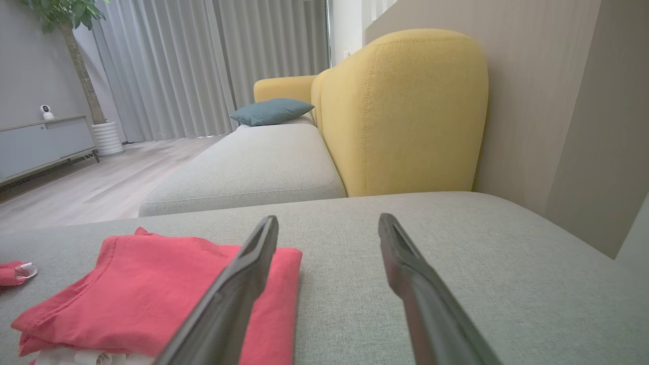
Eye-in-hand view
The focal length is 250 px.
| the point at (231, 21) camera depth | 10.2 feet |
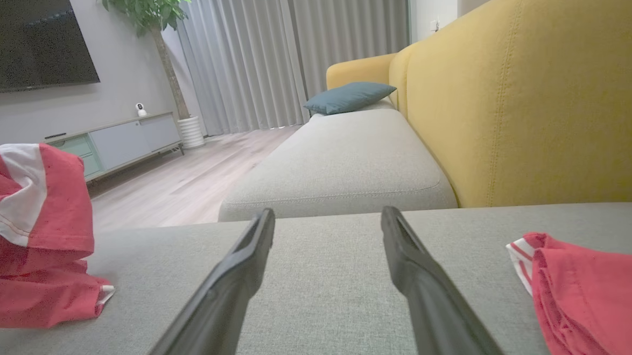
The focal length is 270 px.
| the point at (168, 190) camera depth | 6.4 feet |
